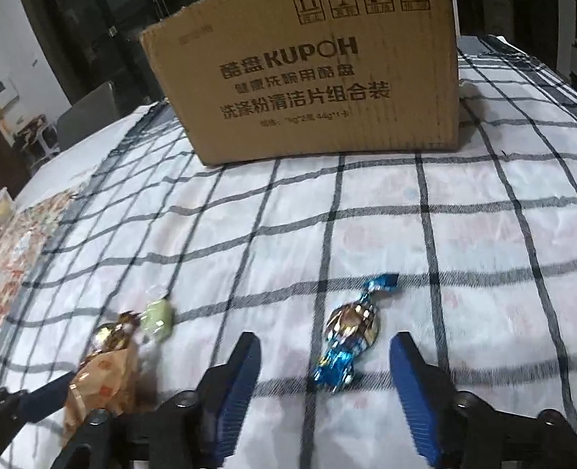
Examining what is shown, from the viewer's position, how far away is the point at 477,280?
0.138m

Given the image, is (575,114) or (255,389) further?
(575,114)

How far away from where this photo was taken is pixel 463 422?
0.059 metres

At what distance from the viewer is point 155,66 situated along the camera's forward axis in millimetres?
222

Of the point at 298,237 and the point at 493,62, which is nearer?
the point at 298,237

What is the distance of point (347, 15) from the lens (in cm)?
15.6

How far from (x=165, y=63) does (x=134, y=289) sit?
181 mm

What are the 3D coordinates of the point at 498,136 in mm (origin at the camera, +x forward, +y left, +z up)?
(207, -169, 85)

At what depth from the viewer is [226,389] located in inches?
3.24

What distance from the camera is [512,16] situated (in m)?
1.946

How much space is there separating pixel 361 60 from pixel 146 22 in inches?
65.64

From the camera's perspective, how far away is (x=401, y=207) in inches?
7.41

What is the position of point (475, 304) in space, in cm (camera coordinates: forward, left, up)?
(13.0, -9.0, -3.3)

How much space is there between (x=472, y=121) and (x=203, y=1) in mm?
238

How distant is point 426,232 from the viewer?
169 mm

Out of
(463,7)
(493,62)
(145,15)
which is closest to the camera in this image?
(493,62)

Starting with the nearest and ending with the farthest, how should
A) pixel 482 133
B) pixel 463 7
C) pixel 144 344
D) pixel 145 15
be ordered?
pixel 144 344 < pixel 482 133 < pixel 145 15 < pixel 463 7

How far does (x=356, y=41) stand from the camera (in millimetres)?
168

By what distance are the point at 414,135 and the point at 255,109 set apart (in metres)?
0.122

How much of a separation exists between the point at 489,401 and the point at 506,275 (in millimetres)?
68

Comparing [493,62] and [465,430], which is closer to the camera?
[465,430]

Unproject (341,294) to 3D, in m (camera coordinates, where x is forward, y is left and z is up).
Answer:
(0.161, -0.028, -0.031)

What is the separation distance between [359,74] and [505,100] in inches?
7.21
